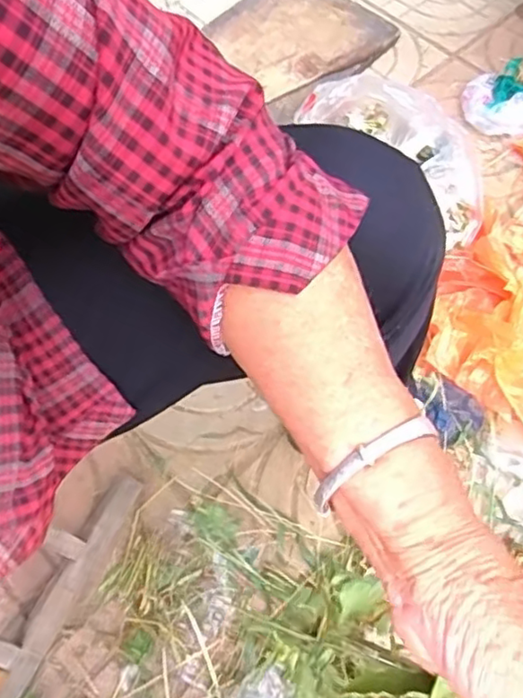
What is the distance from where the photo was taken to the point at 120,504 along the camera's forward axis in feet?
2.376

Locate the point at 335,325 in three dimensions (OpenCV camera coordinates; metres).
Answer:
(0.033, -0.011, 0.268)

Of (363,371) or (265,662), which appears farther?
(265,662)

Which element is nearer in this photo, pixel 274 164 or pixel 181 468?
pixel 274 164

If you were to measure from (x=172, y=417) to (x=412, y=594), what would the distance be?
1.876ft

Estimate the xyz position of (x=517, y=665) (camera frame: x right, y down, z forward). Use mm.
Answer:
(89, 108, 218)

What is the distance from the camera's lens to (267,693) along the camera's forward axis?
2.105 ft

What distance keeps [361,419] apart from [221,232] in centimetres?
10.2

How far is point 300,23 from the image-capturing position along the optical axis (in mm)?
1079

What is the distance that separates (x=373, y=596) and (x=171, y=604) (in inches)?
16.07

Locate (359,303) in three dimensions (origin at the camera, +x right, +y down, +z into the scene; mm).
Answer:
(45, -21, 276)

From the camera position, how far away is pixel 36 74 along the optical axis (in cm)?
20.0

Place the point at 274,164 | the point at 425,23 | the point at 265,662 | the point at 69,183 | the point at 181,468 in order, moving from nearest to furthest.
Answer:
the point at 69,183 < the point at 274,164 < the point at 265,662 < the point at 181,468 < the point at 425,23

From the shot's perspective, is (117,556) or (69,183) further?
(117,556)

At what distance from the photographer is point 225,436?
78.5 centimetres

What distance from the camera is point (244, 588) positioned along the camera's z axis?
704 millimetres

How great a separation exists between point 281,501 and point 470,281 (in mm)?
382

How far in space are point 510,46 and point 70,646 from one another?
1.160 m

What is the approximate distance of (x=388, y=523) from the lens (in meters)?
0.249

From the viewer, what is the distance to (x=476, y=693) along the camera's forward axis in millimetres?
225

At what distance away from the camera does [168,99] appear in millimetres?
243

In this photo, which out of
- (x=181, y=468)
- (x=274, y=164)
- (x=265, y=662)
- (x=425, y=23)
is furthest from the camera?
(x=425, y=23)

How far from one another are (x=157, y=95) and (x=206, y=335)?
11.4cm
